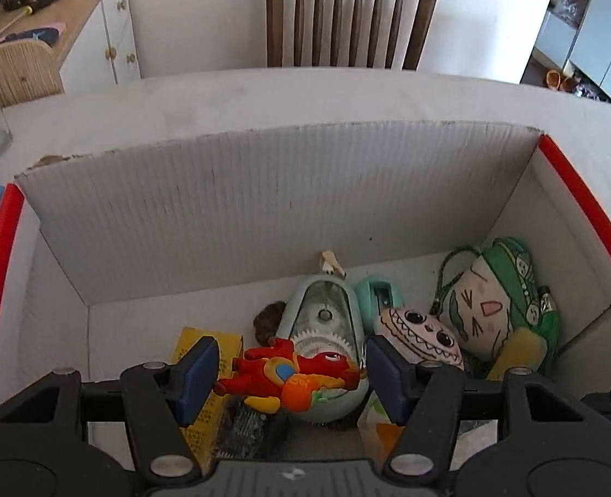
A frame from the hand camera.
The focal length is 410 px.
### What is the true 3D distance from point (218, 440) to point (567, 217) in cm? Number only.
20.9

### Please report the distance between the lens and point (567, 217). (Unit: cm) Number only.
18.9

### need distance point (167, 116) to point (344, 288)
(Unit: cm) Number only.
24.3

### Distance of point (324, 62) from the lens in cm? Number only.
102.2

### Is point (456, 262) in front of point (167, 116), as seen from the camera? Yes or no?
Yes

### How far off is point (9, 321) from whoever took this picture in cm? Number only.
12.3

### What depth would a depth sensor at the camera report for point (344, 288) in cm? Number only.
22.4

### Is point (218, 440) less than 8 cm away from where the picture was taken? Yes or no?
No

